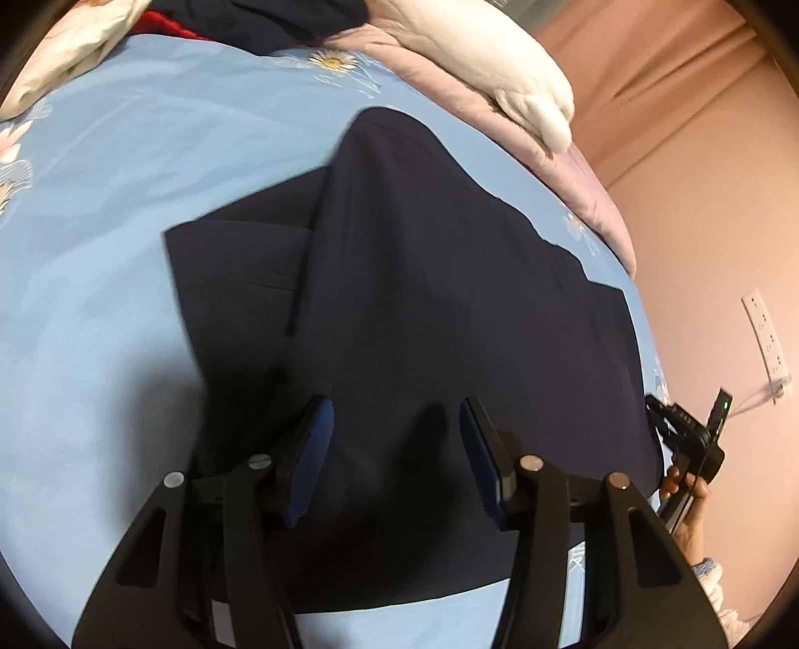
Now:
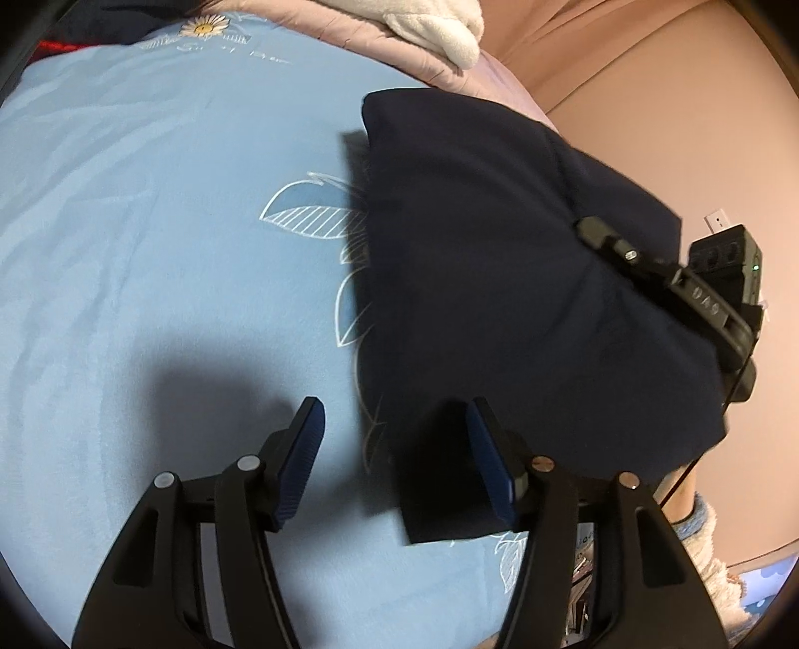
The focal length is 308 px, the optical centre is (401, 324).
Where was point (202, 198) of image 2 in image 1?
hidden
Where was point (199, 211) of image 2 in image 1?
hidden
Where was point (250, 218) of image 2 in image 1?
hidden
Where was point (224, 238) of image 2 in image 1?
hidden
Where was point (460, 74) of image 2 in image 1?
[551, 157]
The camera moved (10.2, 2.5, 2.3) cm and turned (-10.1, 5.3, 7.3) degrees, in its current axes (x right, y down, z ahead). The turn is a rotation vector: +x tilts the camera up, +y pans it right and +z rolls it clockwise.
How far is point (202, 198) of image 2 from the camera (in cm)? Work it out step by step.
Match in image 1: hidden, so can't triangulate
Estimated depth: about 15.3 cm
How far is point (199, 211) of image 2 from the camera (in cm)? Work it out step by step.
Match in image 1: hidden, so can't triangulate
Estimated depth: about 14.9 cm
